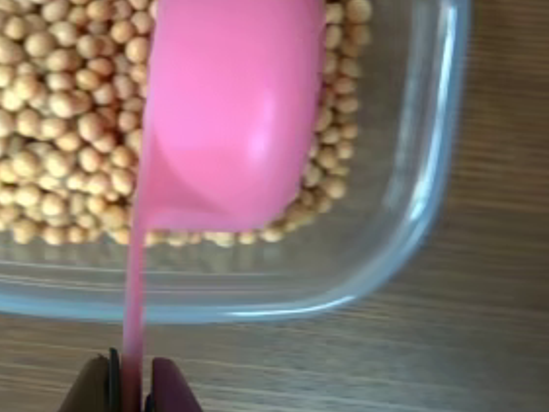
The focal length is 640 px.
Along the optical axis, the point at x=534, y=330 lies beyond the beans at x=0, y=61 by 0.14 meters.
Comparing the point at x=118, y=206 with the point at x=42, y=321, the object at greater depth is the point at x=42, y=321.
The estimated depth of the point at x=96, y=403 from the camera is 0.08 meters.
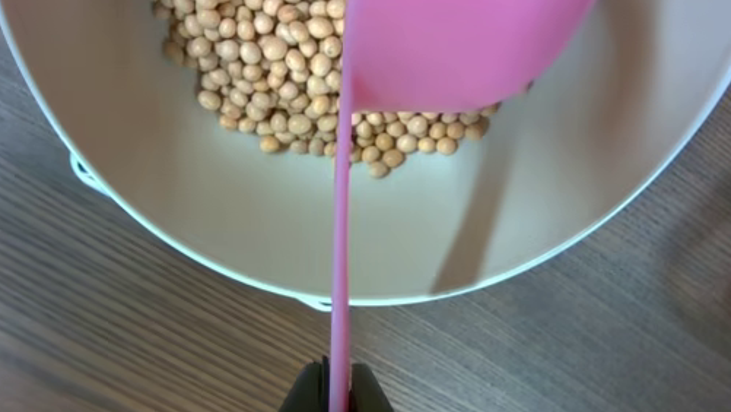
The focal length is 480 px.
Along the optical axis, the beans at x=257, y=53 lie beyond the point at x=620, y=167 by 0.03 meters.
Comparing the bowl at x=431, y=244 with the point at x=275, y=364, the object at greater depth is the point at x=275, y=364.
The estimated depth of the point at x=368, y=121 from the camera is 0.17 meters.
